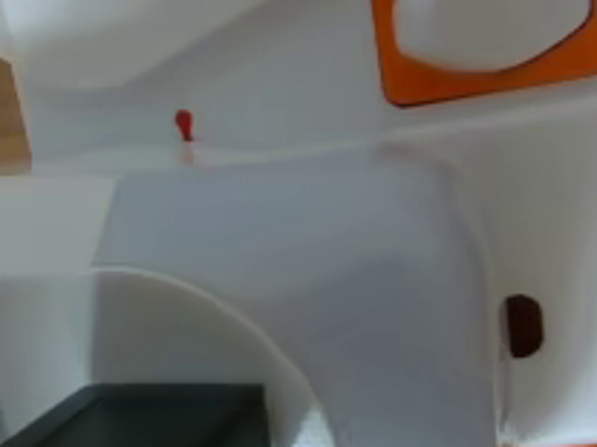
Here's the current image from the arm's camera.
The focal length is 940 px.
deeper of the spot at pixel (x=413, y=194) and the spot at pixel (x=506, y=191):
the spot at pixel (x=506, y=191)
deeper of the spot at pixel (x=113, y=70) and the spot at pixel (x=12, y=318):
the spot at pixel (x=113, y=70)
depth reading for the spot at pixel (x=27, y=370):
7.7 cm
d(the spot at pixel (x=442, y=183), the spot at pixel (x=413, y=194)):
0.4 cm
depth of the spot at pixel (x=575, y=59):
9.7 cm
